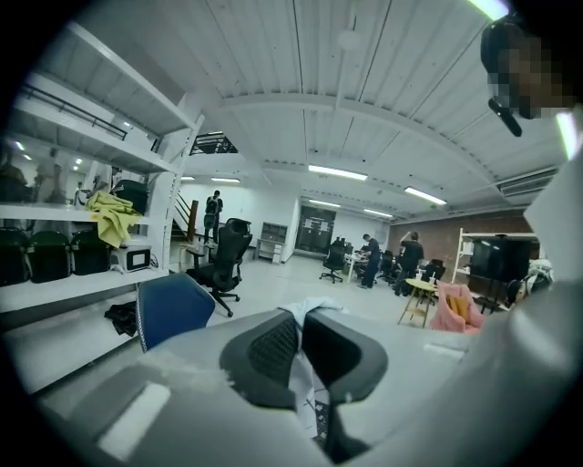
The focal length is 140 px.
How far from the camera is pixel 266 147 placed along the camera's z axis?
260.2cm

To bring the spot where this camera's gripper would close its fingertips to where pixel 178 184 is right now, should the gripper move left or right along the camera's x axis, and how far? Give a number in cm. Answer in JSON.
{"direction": "left", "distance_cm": 92.2}

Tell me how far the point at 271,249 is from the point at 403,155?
161.75 inches

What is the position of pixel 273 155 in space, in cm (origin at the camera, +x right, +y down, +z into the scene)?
(-53.3, -187.6, 291.2)

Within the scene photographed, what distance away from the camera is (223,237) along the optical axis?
4.118 ft

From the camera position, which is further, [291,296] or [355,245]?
[355,245]

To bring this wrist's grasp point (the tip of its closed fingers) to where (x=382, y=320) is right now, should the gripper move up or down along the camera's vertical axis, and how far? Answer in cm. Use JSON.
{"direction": "down", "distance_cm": 128.2}

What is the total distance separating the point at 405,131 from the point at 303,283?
320.4cm

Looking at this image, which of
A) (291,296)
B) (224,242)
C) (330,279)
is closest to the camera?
(224,242)

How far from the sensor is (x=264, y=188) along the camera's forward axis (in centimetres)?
429.7

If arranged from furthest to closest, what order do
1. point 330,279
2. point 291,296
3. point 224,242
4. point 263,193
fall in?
point 263,193 → point 330,279 → point 291,296 → point 224,242

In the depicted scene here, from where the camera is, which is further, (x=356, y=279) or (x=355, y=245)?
(x=355, y=245)

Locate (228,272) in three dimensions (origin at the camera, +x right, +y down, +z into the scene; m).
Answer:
(-0.729, 0.392, 1.346)

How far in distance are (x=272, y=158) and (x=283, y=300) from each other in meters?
3.103

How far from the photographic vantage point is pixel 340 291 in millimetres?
2816

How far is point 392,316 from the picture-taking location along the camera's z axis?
188.1 centimetres

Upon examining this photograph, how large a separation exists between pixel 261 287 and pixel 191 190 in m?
4.748

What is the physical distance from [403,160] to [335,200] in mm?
2791

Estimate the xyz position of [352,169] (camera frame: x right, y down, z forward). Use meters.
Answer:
(1.287, -1.518, 2.818)

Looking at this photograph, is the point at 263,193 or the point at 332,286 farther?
the point at 263,193

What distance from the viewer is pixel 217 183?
4299 millimetres

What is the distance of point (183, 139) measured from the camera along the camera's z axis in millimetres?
1046

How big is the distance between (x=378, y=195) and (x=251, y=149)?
148.93 inches

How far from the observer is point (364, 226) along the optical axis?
4865mm

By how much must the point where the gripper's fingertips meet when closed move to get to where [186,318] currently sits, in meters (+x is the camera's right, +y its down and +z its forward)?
(-0.503, 0.321, 0.350)

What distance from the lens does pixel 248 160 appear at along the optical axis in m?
2.839

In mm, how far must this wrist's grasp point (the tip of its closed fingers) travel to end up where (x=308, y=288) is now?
2793
